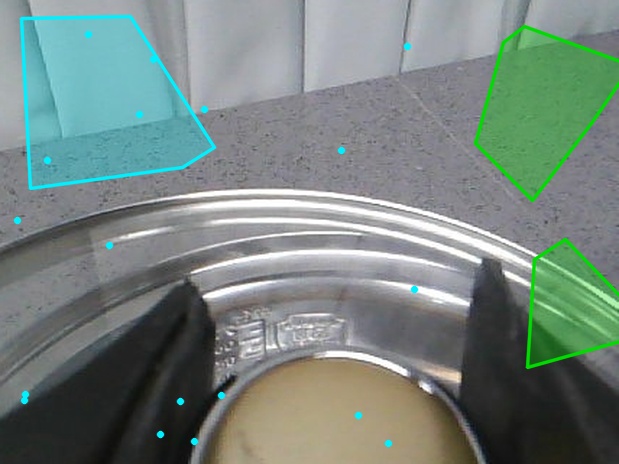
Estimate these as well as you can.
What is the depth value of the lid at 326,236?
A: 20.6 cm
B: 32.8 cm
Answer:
A: 20.6 cm
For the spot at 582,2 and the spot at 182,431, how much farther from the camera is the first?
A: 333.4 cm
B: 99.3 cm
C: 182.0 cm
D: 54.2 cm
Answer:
D: 54.2 cm
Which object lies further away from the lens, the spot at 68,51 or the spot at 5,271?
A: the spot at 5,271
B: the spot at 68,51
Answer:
B: the spot at 68,51
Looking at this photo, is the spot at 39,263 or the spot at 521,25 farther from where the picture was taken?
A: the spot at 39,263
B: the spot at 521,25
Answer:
B: the spot at 521,25
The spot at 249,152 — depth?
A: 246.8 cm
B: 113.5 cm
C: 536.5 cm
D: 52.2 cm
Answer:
D: 52.2 cm
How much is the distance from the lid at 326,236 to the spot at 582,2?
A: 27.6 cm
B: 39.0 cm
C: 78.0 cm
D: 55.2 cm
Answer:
D: 55.2 cm
